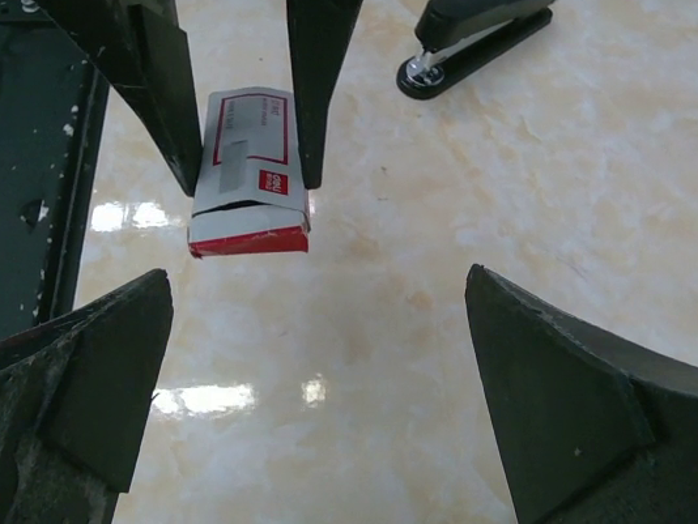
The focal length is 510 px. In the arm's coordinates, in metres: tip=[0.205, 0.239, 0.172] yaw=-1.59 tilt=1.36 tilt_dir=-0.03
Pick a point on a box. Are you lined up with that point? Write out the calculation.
Box: at (250, 200)
Going straight down, the gripper lands at: (303, 382)
Gap right in the picture ≈ -0.023 m
Gap up in the picture ≈ 0.028 m
Picture right, in the arm's axes = (cos(yaw), sin(yaw)) = (cos(-1.59), sin(-1.59)) = (-0.019, -1.000)
Picture up, in the arm's axes = (-sin(yaw), cos(yaw)) = (1.000, -0.019)
Move = gap right · picture right + gap up · picture up = -0.023 · (-0.019, -1.000) + 0.028 · (1.000, -0.019) = (0.028, 0.022) m
Goal = tip + move = (0.205, 0.239) + (0.028, 0.022) = (0.233, 0.261) m
Length of the move = √(0.028² + 0.022²) = 0.036 m
Lined up (within 0.02 m)? 0.036 ≥ 0.02, so no
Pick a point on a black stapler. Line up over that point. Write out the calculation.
Black stapler: at (471, 24)
Going straight down, the gripper lands at: (303, 382)
Gap right in the picture ≈ 0.104 m
Gap up in the picture ≈ 0.222 m
Picture right, in the arm's axes = (cos(yaw), sin(yaw)) = (cos(-1.59), sin(-1.59)) = (-0.019, -1.000)
Picture up, in the arm's axes = (-sin(yaw), cos(yaw)) = (1.000, -0.019)
Move = gap right · picture right + gap up · picture up = 0.104 · (-0.019, -1.000) + 0.222 · (1.000, -0.019) = (0.220, -0.108) m
Goal = tip + move = (0.205, 0.239) + (0.220, -0.108) = (0.425, 0.131) m
Length of the move = √(0.220² + (-0.108)²) = 0.245 m
Already lined up (within 0.02 m)? 0.245 ≥ 0.02, so no
